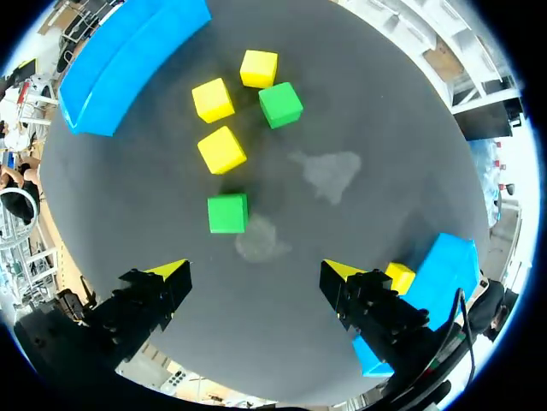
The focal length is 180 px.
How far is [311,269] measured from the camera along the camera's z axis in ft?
0.576

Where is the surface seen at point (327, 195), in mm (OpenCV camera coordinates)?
(63, -4, 166)

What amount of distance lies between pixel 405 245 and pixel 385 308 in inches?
6.93

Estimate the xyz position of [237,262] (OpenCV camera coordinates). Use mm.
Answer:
(-26, 65, 179)

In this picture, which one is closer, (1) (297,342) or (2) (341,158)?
(2) (341,158)

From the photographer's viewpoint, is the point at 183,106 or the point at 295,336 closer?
the point at 183,106

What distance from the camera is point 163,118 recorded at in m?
0.166

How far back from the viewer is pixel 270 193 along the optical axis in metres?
0.169

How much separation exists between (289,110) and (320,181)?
0.238ft

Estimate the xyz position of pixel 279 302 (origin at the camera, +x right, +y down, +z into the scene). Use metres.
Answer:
(0.019, 0.118, 0.183)

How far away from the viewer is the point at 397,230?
165mm

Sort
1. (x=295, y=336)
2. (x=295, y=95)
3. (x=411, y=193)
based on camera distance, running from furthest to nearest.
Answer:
1. (x=295, y=336)
2. (x=411, y=193)
3. (x=295, y=95)

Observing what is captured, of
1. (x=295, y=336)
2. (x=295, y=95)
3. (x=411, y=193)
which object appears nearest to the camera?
(x=295, y=95)

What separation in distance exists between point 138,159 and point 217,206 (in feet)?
0.411

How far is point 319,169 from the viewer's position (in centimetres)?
16.4

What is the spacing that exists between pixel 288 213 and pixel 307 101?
0.113m

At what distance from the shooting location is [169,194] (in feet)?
0.576

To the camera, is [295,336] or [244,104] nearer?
[244,104]

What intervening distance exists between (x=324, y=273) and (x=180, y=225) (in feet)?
0.492

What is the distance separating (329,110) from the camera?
6.12 inches

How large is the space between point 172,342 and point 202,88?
36.8 centimetres

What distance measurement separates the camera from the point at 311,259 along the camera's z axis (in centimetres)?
17.4

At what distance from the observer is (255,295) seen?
0.183m
